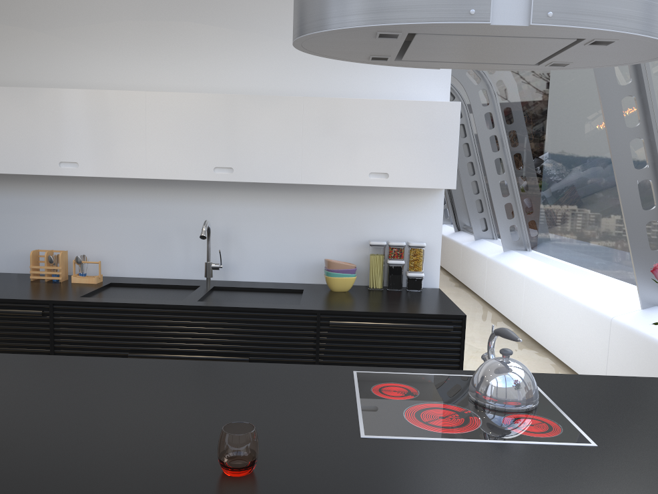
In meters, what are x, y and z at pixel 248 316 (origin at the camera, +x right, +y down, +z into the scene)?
(-0.43, 0.38, 3.18)

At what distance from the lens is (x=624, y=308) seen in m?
4.39

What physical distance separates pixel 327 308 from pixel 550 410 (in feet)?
5.10

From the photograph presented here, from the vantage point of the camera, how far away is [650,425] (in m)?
1.76

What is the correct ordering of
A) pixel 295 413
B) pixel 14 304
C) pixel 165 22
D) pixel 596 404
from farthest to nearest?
pixel 165 22
pixel 14 304
pixel 596 404
pixel 295 413

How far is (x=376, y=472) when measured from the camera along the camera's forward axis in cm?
141

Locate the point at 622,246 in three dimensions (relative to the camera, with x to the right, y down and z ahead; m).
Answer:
(2.49, 0.00, 5.04)

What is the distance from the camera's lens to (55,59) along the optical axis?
12.6ft

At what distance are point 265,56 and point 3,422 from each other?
2.83m

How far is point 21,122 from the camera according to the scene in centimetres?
353

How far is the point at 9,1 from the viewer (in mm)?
3785

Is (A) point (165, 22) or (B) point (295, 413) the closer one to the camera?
(B) point (295, 413)

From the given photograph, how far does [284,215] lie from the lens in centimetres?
393

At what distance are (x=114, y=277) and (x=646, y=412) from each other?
321 cm

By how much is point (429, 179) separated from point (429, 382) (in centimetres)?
175

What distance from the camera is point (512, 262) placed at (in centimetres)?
699

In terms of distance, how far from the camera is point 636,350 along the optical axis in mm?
3919

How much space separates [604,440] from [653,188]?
10.2 feet

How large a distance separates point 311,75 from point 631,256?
2.59m

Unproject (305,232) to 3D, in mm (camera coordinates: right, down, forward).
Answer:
(-153, -95, 3941)

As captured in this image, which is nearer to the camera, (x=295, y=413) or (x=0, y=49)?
(x=295, y=413)

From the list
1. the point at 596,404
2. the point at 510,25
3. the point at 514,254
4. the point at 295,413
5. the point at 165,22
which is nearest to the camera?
the point at 510,25

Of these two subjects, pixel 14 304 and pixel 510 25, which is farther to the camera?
pixel 14 304
